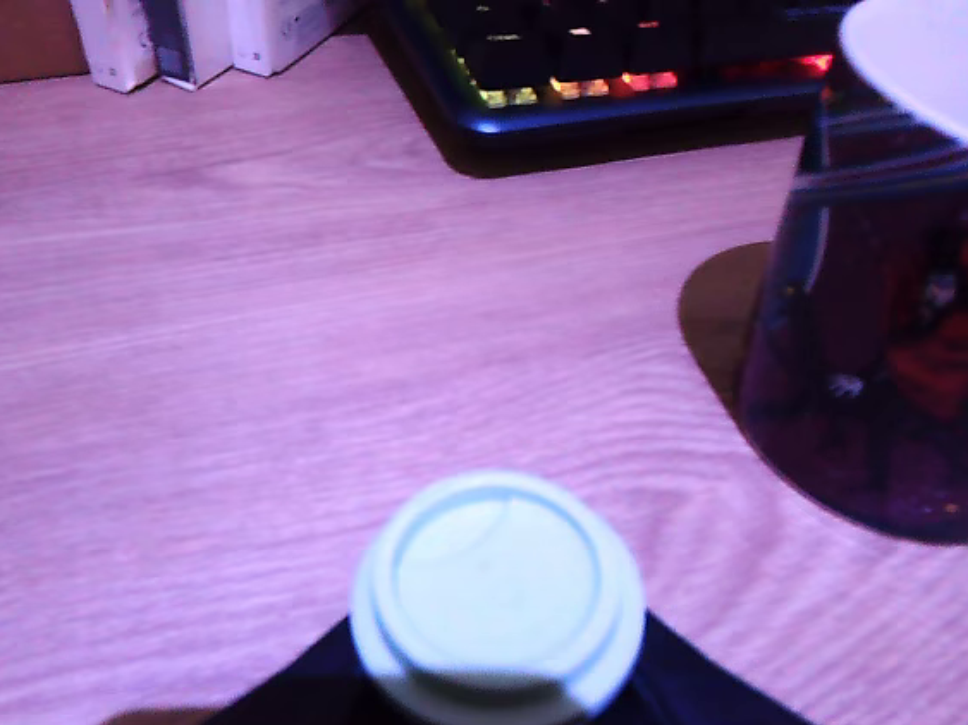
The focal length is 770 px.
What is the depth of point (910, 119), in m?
0.112
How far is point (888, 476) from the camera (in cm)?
14.6
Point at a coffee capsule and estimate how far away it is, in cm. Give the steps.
Pixel: (497, 593)
Opposite edges: (381, 530), (602, 710)
Apparent size = √((602 - 381)² + (710 - 530)²) = 285 px
Real size ≈ 3.3 cm
Distance = focal length × real size / apparent size = 770 × 3.3 / 285 = 8.9 cm
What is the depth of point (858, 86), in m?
0.121
